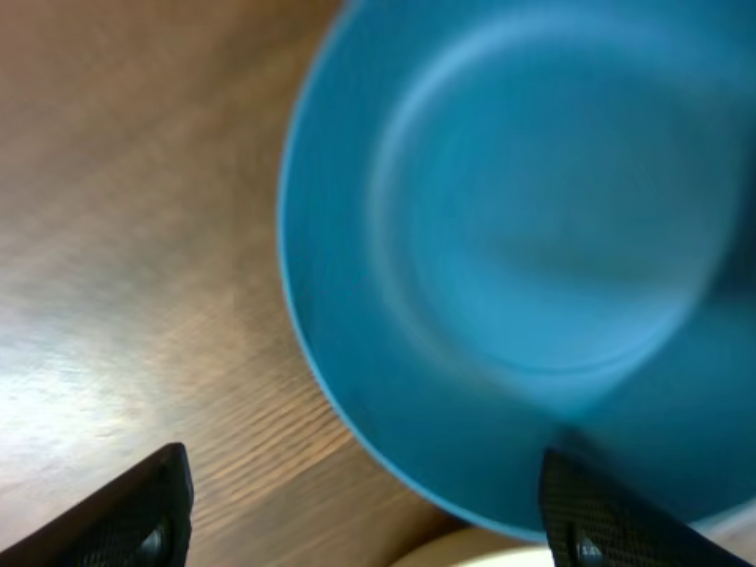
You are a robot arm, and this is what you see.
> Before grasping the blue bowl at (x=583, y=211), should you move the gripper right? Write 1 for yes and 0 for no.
1
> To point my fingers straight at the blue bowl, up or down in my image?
Up.
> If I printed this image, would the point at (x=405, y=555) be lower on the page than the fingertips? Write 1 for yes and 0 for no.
1.
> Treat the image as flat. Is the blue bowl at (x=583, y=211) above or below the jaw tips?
Above.
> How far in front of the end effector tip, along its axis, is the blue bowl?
12 cm.
